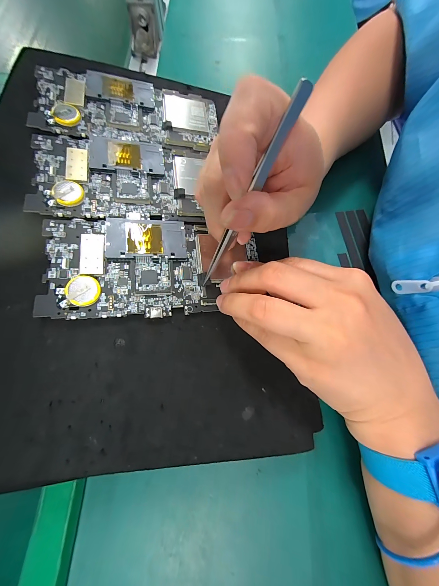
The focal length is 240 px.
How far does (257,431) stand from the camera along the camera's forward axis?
0.522 ft

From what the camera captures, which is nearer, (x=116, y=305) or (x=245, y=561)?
(x=116, y=305)

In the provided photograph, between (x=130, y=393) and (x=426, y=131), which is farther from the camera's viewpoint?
(x=426, y=131)

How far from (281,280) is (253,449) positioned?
0.112 m

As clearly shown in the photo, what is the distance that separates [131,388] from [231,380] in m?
0.066

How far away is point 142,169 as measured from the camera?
7.65 inches

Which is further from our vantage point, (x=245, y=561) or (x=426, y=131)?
(x=245, y=561)

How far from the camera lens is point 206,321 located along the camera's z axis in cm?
17.7

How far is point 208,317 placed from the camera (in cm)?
17.8

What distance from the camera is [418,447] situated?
0.404ft

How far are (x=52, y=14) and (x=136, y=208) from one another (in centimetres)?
104.0

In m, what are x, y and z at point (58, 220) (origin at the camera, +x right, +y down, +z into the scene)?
(-0.113, -0.051, 0.165)

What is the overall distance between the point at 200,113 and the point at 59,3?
0.949m

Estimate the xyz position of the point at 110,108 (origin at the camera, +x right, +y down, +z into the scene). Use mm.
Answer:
(-95, -161, 207)

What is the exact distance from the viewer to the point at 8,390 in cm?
13.6

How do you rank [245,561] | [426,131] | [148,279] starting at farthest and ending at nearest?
[245,561]
[426,131]
[148,279]

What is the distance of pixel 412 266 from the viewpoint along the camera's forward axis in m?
0.186

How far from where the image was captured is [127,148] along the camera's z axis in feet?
0.638

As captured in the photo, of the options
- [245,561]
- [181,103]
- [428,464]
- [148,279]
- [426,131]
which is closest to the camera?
[428,464]

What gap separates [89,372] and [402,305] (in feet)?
0.764

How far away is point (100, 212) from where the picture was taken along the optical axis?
175 millimetres

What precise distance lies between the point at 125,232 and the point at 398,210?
0.234 meters

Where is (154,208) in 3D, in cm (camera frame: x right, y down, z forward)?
(-5.2, -6.7, 18.9)
